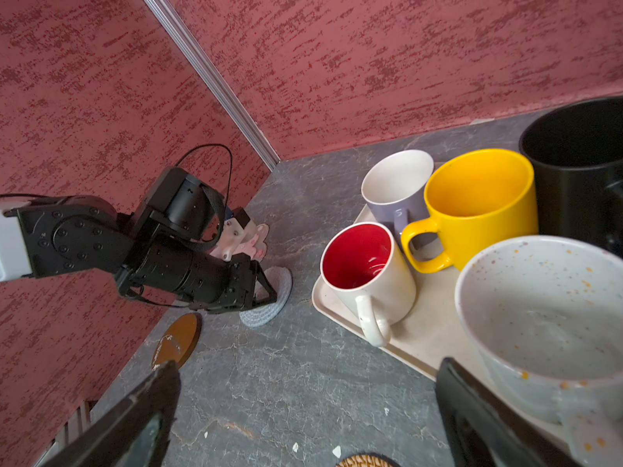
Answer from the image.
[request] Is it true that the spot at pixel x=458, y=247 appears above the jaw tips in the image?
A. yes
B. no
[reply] A.
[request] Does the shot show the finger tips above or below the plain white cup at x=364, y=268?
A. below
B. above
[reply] A.
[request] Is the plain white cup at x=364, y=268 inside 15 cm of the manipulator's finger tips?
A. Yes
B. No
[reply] B.
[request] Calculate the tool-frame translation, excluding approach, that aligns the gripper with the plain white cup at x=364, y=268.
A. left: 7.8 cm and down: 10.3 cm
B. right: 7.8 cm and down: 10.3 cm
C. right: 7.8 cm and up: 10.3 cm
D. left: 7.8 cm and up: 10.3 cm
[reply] B.
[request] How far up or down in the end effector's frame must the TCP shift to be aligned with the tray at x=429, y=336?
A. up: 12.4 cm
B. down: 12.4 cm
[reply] B.
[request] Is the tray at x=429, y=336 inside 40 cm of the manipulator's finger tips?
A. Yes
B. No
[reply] A.
